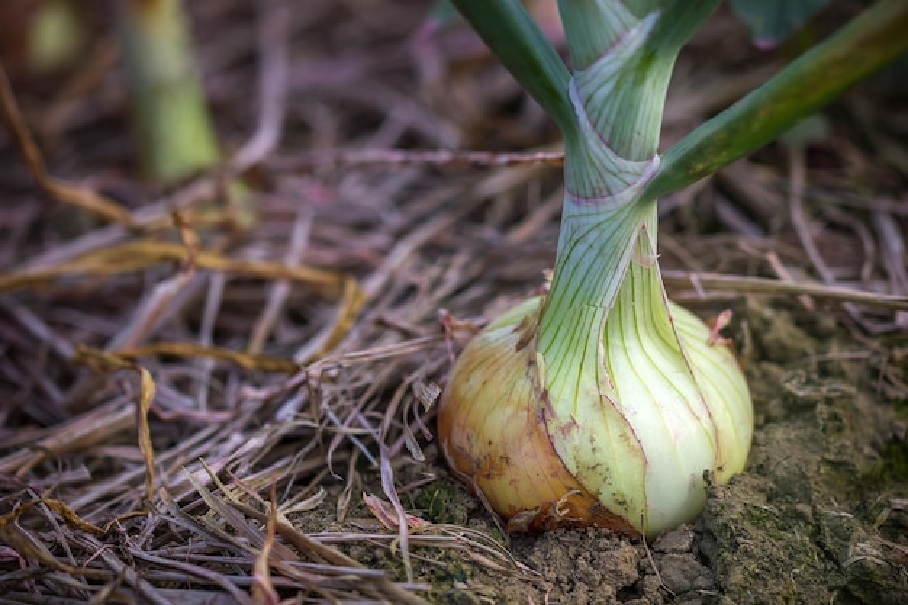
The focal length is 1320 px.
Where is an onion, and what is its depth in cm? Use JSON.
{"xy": [598, 415], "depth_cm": 35.4}
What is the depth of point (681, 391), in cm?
36.0
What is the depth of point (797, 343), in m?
0.44
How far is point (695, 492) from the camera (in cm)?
36.2
